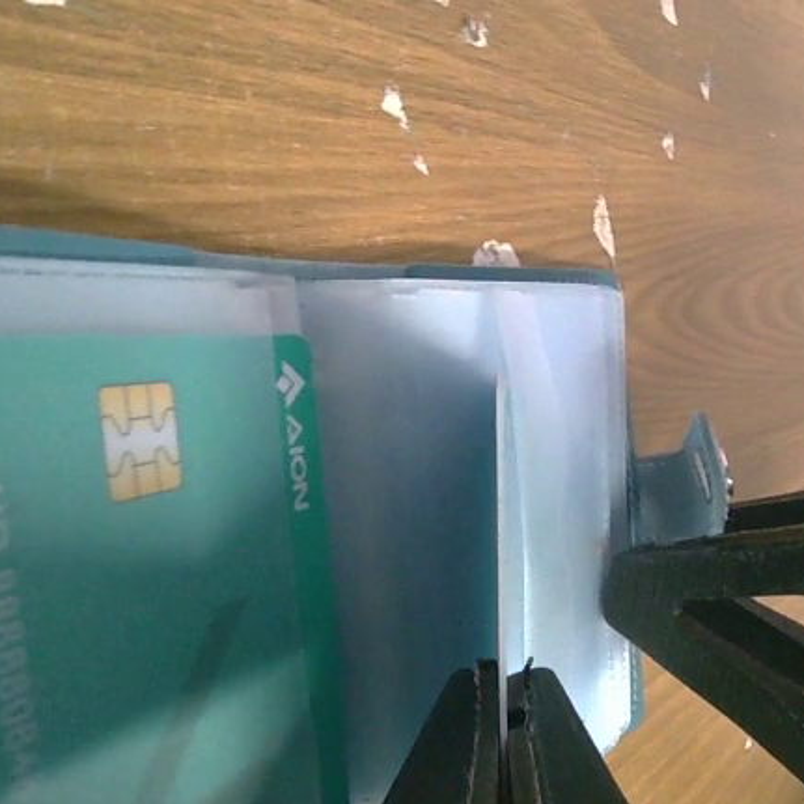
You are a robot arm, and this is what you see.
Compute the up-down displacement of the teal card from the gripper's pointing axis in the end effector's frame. 1.6 cm up
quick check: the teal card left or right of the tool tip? Left
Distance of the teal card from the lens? Around 7.7 cm
